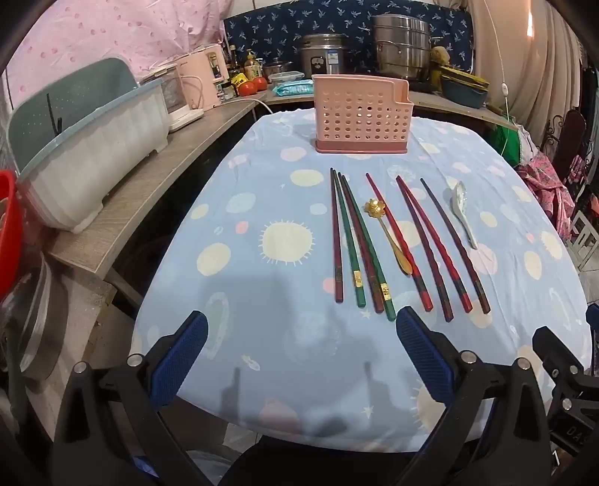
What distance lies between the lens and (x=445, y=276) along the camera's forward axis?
0.22 m

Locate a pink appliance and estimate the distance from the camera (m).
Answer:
(204,80), 0.606 m

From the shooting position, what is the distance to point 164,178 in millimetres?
342

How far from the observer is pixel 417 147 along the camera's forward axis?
411 millimetres

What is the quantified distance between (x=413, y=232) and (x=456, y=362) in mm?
226

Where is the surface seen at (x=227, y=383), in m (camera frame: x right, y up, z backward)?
(-0.064, -0.124, -0.168)

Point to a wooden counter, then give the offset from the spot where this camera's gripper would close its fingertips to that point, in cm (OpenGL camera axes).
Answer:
[157, 179], offset (-25.3, 14.7, -21.3)

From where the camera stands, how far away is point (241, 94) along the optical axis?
824 millimetres

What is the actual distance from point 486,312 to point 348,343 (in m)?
0.15

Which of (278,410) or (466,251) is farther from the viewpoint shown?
(466,251)

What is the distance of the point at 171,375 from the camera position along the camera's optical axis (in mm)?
69

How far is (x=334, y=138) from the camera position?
15.15 inches

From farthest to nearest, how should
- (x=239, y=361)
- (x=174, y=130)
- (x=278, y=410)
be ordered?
1. (x=174, y=130)
2. (x=239, y=361)
3. (x=278, y=410)

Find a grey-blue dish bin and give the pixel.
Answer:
(86,149)

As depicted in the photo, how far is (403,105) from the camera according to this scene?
1.077ft

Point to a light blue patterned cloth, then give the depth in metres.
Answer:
[261, 239], 0.278 metres

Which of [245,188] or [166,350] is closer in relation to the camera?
[166,350]

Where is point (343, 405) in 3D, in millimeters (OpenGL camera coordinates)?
(34, -130, -147)

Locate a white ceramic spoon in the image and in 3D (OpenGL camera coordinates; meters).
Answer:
[462,211], at (0.239, 0.047, -0.276)

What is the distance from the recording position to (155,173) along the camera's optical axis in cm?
36.6

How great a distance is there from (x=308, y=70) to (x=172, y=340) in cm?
114.9

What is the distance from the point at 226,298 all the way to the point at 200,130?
0.48m

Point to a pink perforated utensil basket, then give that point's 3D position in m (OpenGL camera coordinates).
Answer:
[361,114], at (0.106, 0.223, -0.345)
